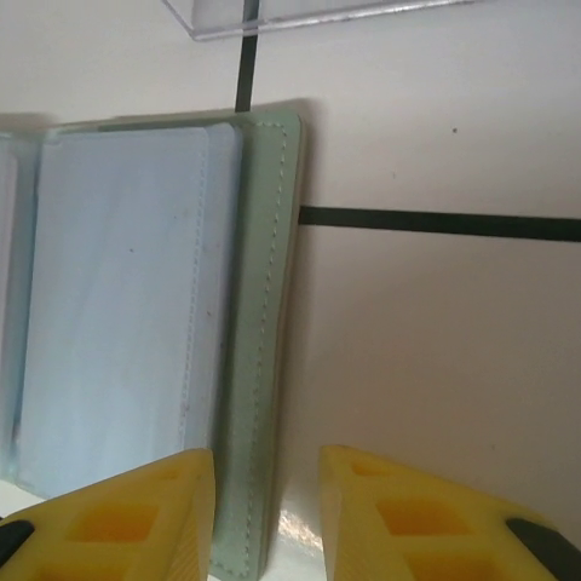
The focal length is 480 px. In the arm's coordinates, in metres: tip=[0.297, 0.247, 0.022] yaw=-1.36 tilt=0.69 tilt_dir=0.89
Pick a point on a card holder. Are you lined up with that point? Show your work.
Card holder: pixel (257, 303)
Spot straight below the gripper: (283, 461)
Offset right in the picture ≈ -0.004 m
Offset up in the picture ≈ 0.034 m
Picture right, in the arm's axes = (cos(yaw), sin(yaw)) = (cos(-1.36), sin(-1.36)) = (0.209, -0.978)
Picture up, in the arm's axes = (-sin(yaw), cos(yaw)) = (0.978, 0.209)
Move = offset right × picture right + offset up × picture up = -0.004 × (0.209, -0.978) + 0.034 × (0.978, 0.209) = (0.032, 0.011) m
New position = tip + move = (0.297, 0.247) + (0.032, 0.011) = (0.329, 0.258) m
Distance to move = √(0.032² + 0.011²) = 0.034 m
Lined up (within 0.02 m)? 0.034 ≥ 0.02, so no
